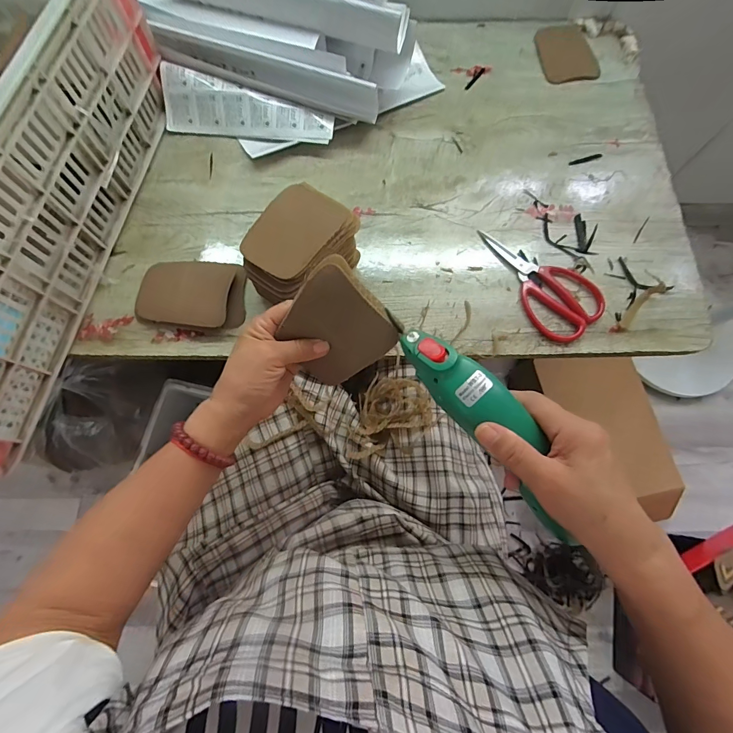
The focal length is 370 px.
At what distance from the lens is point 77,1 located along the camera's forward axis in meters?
0.397

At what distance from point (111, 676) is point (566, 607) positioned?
3.159ft

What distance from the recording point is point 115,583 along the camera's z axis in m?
0.279

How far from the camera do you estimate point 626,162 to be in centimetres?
56.9

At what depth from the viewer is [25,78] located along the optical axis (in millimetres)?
355

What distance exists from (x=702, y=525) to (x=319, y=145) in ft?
3.712

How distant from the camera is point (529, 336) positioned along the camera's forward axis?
48.3cm

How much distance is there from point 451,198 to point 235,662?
568mm

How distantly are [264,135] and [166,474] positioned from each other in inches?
19.74

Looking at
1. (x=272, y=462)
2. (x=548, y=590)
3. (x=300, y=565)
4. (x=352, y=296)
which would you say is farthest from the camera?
(x=548, y=590)

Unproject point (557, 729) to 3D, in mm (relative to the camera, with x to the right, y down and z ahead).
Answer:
(94, 179, 183)

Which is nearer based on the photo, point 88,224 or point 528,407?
point 528,407

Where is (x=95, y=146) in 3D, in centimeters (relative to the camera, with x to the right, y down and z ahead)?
(-33.1, -26.8, 45.3)

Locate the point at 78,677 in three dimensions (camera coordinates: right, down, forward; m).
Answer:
(-0.162, 0.175, 0.208)

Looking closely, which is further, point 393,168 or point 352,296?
point 393,168

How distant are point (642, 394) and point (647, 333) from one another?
20.31 inches

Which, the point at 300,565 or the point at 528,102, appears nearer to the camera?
the point at 300,565

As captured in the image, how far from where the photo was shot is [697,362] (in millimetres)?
1010

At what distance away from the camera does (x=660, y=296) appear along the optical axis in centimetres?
50.7

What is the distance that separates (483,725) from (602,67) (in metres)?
0.886

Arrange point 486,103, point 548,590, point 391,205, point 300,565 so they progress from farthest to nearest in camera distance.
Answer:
1. point 548,590
2. point 486,103
3. point 391,205
4. point 300,565

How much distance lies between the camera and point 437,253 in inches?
20.32

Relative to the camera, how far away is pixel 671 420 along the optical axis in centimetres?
101.5
